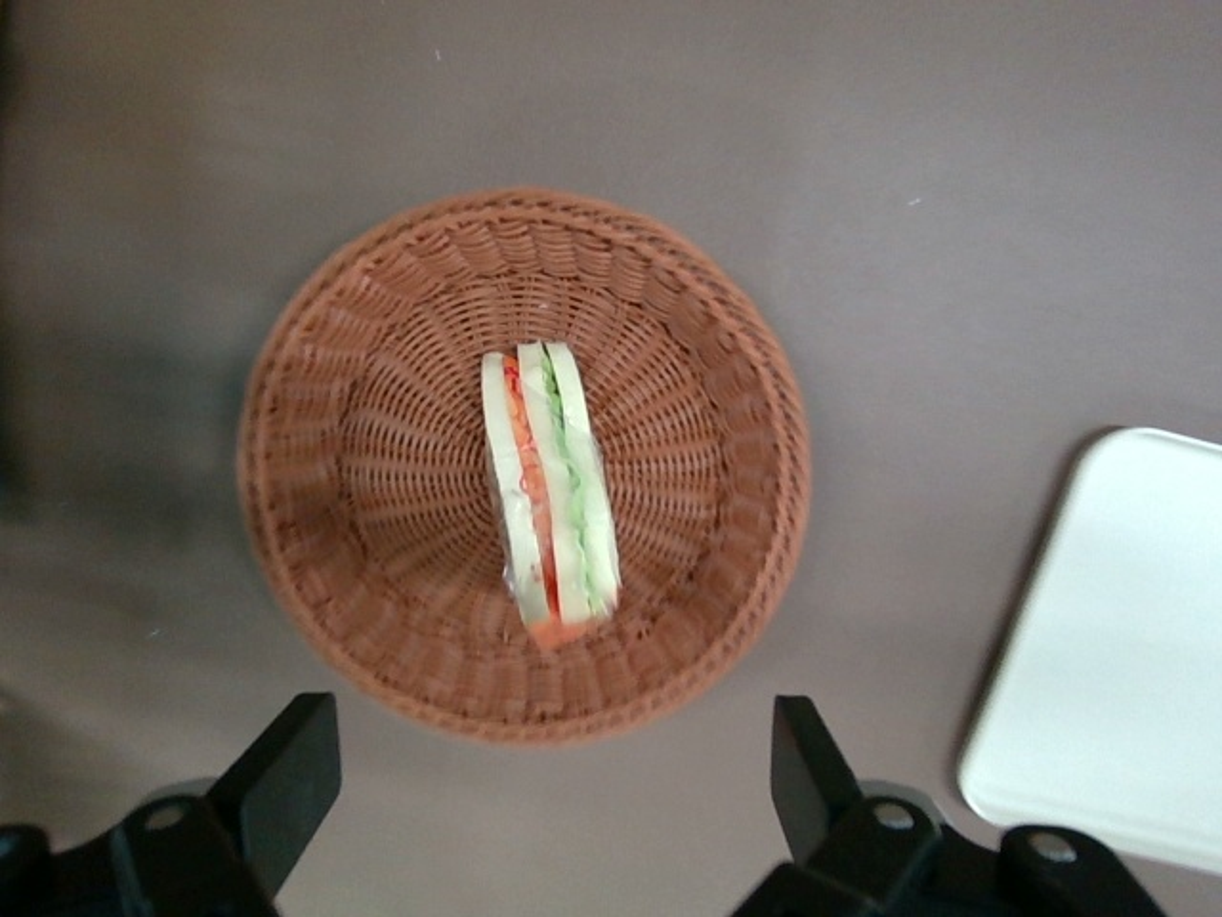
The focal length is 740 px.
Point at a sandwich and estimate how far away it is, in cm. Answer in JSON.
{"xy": [548, 490], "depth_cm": 34.0}
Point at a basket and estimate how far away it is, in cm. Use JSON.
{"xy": [382, 497], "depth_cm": 42.3}
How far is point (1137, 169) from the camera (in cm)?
40.1
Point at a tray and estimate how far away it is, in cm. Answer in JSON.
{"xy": [1117, 652], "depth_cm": 45.7}
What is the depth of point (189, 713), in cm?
46.6
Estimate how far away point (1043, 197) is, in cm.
40.3
